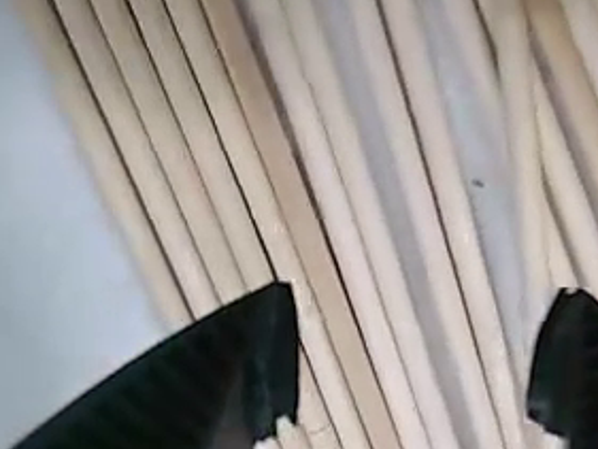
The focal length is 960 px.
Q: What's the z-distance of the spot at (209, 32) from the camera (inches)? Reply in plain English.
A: I'd estimate 6.8 inches.
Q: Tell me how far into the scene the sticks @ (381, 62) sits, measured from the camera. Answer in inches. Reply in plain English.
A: The sticks @ (381, 62) sits about 6.9 inches away.
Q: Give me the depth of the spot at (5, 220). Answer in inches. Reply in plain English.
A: It's about 7.4 inches away.
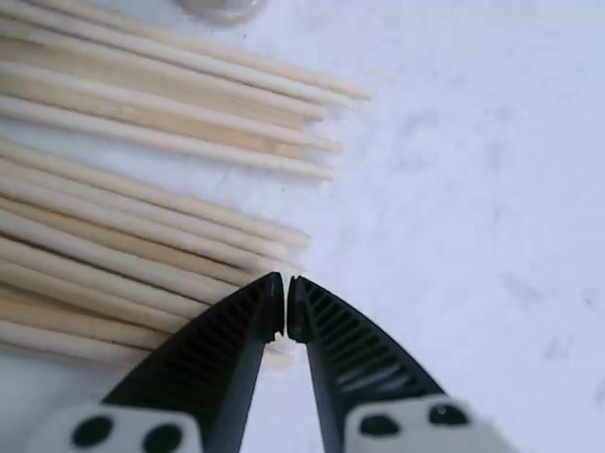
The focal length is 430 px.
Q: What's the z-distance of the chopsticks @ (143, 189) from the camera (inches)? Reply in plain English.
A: I'd estimate 5.8 inches.
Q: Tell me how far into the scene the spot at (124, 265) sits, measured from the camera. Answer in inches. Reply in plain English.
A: The spot at (124, 265) sits about 5.6 inches away.
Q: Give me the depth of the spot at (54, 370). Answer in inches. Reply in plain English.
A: It's about 5.5 inches away.
